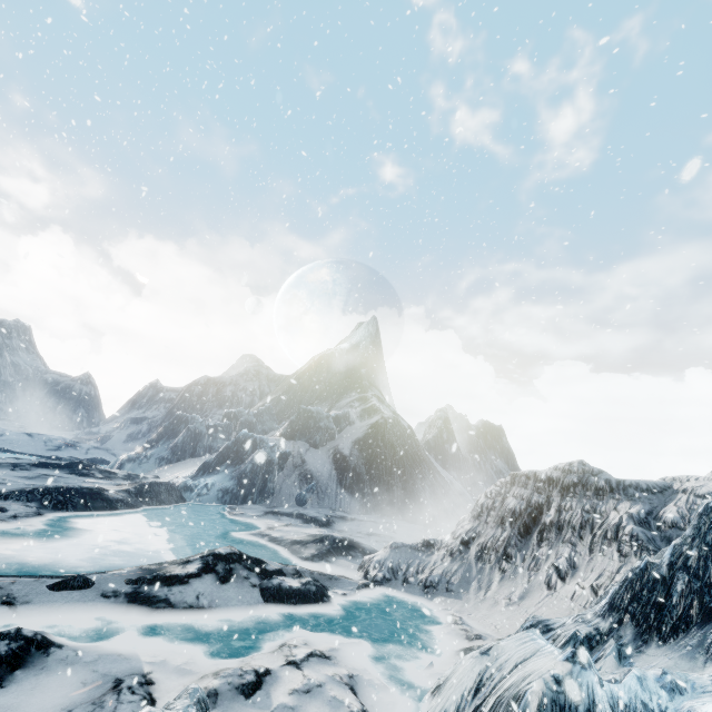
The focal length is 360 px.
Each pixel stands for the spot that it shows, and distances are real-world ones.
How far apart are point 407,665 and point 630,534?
784cm

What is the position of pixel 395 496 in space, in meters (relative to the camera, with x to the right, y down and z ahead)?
(3.72, 13.27, 33.56)

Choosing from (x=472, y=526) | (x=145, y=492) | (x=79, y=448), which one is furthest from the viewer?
(x=79, y=448)

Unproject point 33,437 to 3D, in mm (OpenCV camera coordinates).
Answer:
(-46563, 11822, 51469)

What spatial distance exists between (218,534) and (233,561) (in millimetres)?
8305

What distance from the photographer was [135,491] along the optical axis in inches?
851

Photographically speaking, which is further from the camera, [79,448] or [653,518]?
[79,448]

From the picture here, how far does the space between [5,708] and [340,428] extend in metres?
37.9

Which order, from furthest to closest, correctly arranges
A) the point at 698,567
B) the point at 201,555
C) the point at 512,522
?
the point at 512,522, the point at 201,555, the point at 698,567

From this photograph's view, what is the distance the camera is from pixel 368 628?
9.43m

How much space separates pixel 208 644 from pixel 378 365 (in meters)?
59.6

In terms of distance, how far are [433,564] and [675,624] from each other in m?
7.64

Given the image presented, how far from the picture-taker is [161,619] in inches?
304

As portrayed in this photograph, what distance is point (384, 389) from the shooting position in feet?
211

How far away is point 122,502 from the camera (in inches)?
762

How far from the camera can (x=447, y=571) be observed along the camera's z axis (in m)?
12.6

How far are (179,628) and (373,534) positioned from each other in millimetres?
15727

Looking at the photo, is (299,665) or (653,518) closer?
(299,665)

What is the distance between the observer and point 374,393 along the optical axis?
5109 centimetres

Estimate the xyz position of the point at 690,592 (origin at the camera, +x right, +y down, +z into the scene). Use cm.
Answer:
(666, 471, 709)

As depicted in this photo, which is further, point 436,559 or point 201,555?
point 436,559

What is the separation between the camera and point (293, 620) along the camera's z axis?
8.96m

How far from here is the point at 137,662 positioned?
19.2 feet
